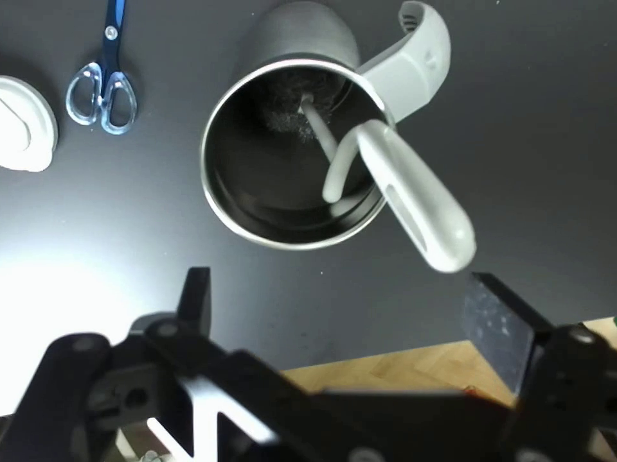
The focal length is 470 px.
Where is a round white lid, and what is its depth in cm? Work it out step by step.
Location: (9, 124)
Edges: (8, 76), (8, 168)
Size in the image = 168 - 76 = 92 px
True size ≈ 8.8 cm
Distance from the camera = focal length * true size / size in the image = 470 * 8.8 / 92 = 45.0 cm
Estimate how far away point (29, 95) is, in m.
0.427
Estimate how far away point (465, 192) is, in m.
0.451
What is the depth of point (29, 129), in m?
0.439
